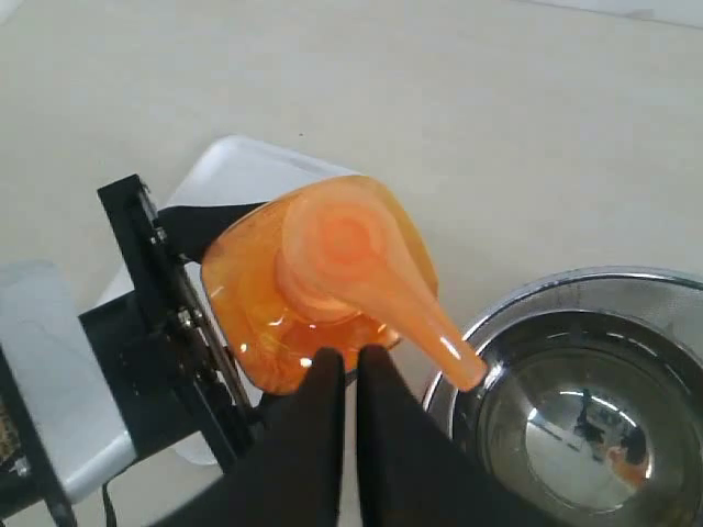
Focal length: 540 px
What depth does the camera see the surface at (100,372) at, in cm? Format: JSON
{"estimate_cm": 17.0}
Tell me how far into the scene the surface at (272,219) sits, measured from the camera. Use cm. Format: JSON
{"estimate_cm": 20.8}
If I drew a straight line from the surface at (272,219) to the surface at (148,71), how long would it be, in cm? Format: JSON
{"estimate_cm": 53.1}
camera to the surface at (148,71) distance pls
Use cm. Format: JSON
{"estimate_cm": 65.5}
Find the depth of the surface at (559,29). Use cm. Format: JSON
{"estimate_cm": 50.5}
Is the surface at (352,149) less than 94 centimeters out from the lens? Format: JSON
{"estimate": true}
